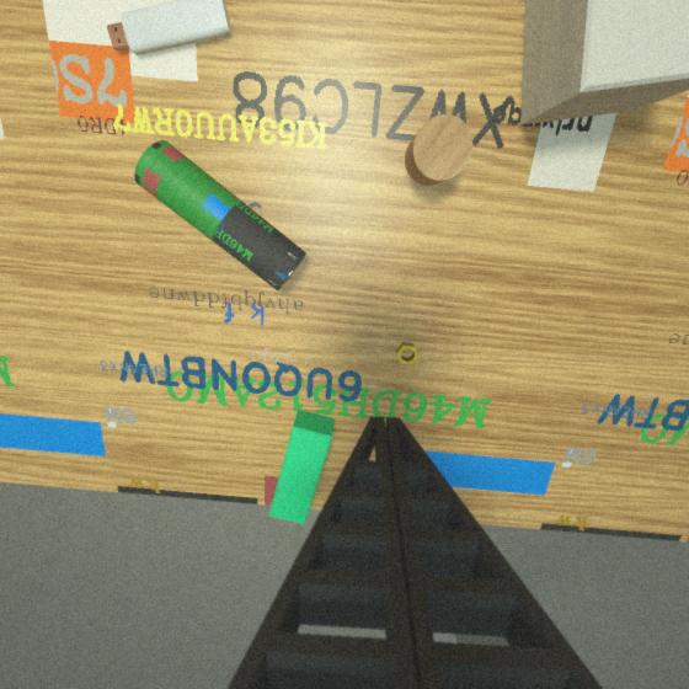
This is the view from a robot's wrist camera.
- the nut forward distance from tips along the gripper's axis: 0.073 m
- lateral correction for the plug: Left
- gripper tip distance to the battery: 0.104 m
